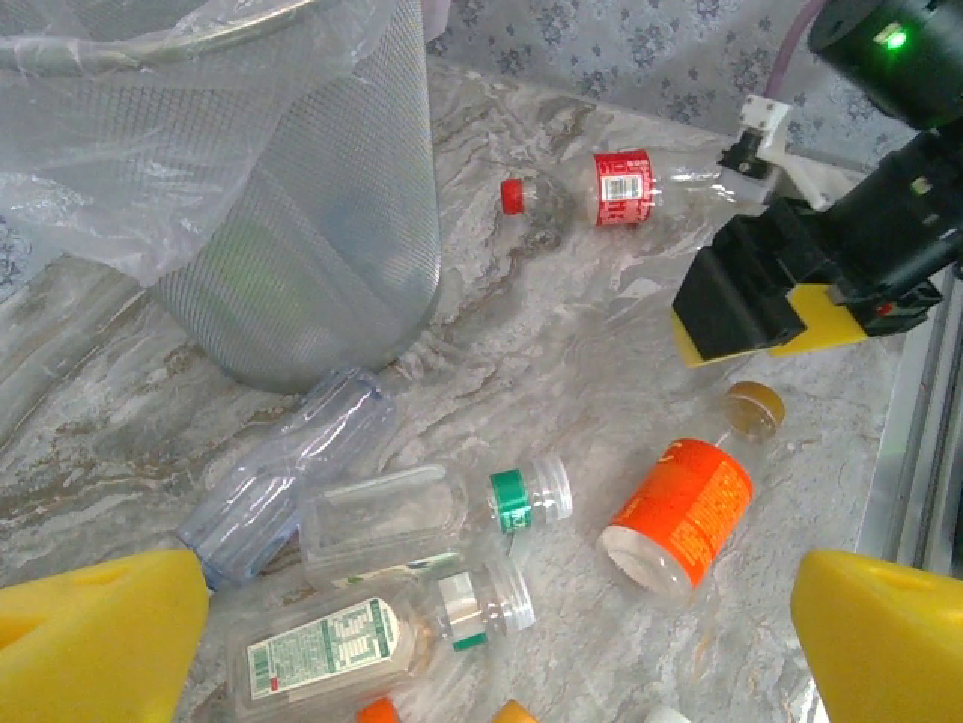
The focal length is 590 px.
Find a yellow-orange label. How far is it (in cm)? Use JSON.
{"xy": [689, 503], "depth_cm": 32.7}
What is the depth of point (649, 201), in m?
0.500
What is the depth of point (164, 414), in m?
0.453
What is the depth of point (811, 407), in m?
0.427
